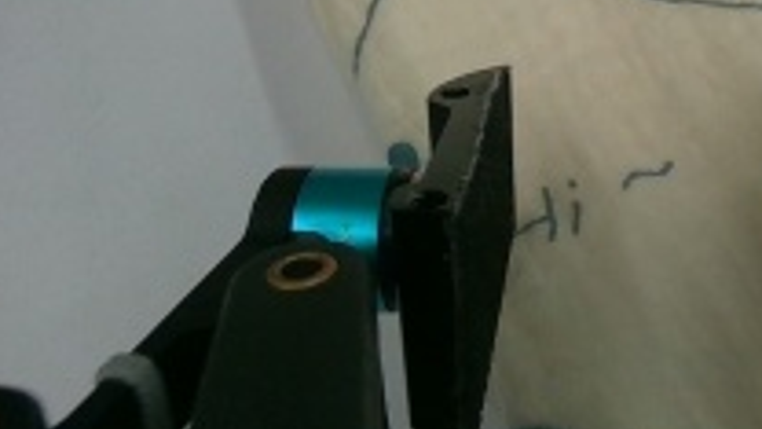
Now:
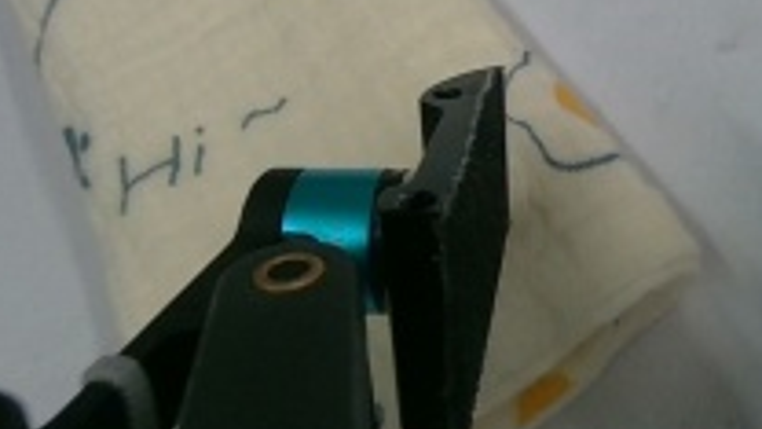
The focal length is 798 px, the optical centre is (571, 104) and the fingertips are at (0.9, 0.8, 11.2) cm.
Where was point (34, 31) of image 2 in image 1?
[356, 18]
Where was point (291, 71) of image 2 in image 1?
[678, 134]
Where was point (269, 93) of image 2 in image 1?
[651, 154]
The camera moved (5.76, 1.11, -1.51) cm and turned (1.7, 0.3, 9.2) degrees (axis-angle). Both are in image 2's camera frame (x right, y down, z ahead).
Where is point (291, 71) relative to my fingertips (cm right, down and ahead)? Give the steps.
Same point in image 1: (678, 134)
Lens distortion: small
Without the rotation = (678, 134) rotated by (-1.7, -0.3, -9.2) degrees = (679, 140)
Disparity in x = 679 - 291 = 388 px
Pixels from centre = 679 - 571 = 108 px
Depth = (focal length * move right - pixels from centre * move ahead) / disparity = (798 * 5.76 - 108 * (-1.51)) / 388 = (4596.48 - (-163.08)) / 388 = 4759.56 / 388 = 12.3 cm
Right of the camera = (x - centre x) * depth / focal length = (291 - 571) * 12.3 / 798 = -4.3 cm
Down from the camera = (y - centre y) * depth / focal length = (71 - 104) * 12.3 / 798 = -0.5 cm
From the fingertips = (right, down, depth) - fingertips = (-4.3, -0.5, 12.3) - (0.9, 0.8, 11.2) = (-5.2, -1.3, 1.1) cm
Would closing now pinch that exact spot? no
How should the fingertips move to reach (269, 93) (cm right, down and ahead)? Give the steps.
Same point in image 1: (651, 154)
Lens distortion: small
Without the rotation = (651, 154) rotated by (-1.7, -0.3, -9.2) degrees = (656, 165)
Disparity in x = 656 - 269 = 387 px
Pixels from centre = 656 - 571 = 85 px
Depth = (focal length * move right - pixels from centre * move ahead) / disparity = (798 * 5.76 - 85 * (-1.51)) / 387 = (4596.48 - (-128.35)) / 387 = 4724.83 / 387 = 12.2 cm
Right of the camera = (x - centre x) * depth / focal length = (269 - 571) * 12.2 / 798 = -4.6 cm
Down from the camera = (y - centre y) * depth / focal length = (93 - 104) * 12.2 / 798 = -0.2 cm
From the fingertips = (right, down, depth) - fingertips = (-4.6, -0.2, 12.2) - (0.9, 0.8, 11.2) = (-5.5, -1.0, 1.0) cm
Would closing now pinch that exact spot? no
